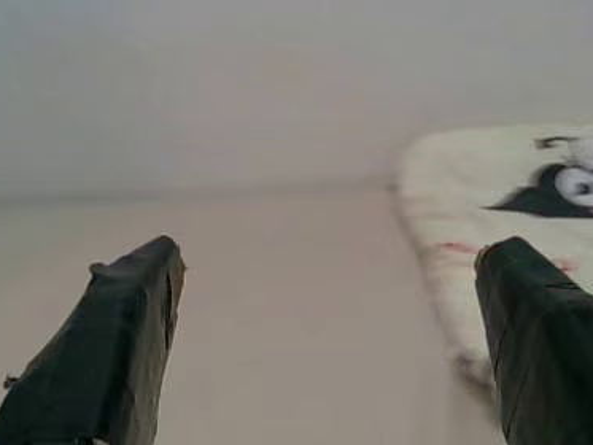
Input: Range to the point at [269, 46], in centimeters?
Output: approx. 85.4 cm
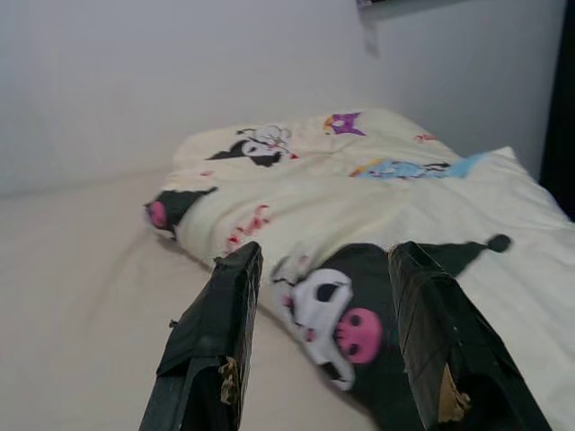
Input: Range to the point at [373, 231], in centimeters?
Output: approx. 35.1 cm
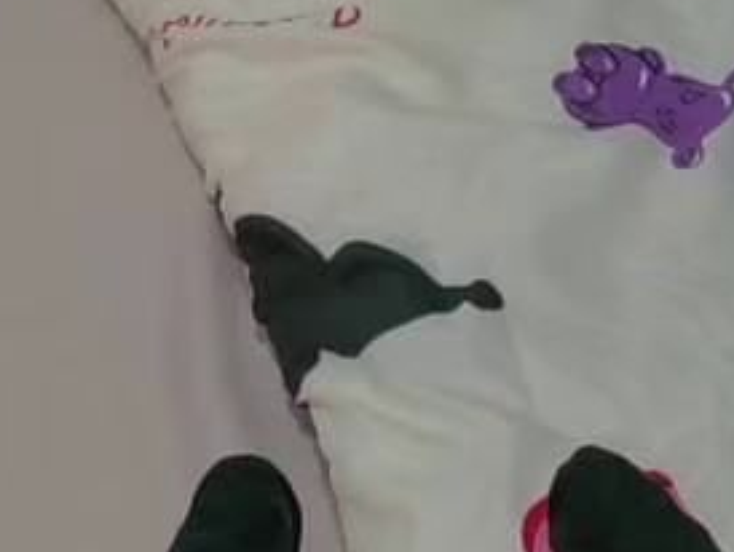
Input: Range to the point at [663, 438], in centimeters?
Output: approx. 45.6 cm
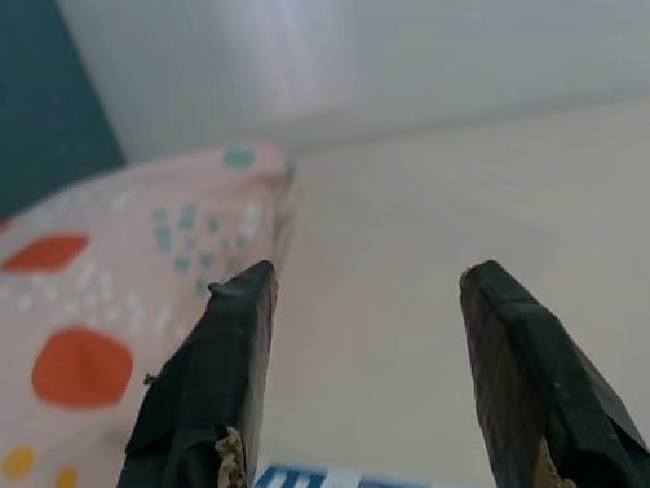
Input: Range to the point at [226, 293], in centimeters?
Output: approx. 8.6 cm
